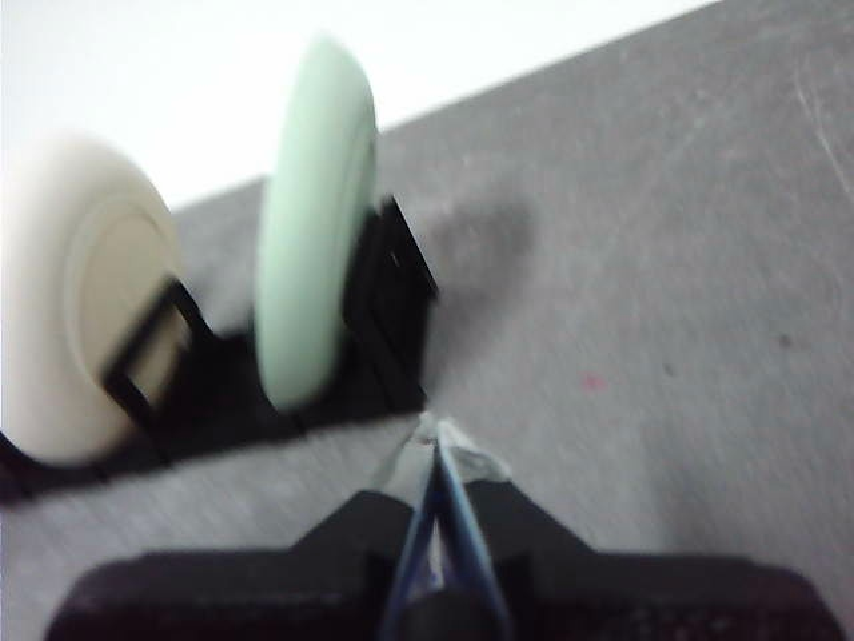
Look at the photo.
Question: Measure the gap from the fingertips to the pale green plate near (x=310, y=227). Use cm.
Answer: Distance is 14.7 cm.

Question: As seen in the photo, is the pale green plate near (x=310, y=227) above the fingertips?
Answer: Yes.

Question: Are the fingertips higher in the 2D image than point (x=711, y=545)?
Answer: Yes.

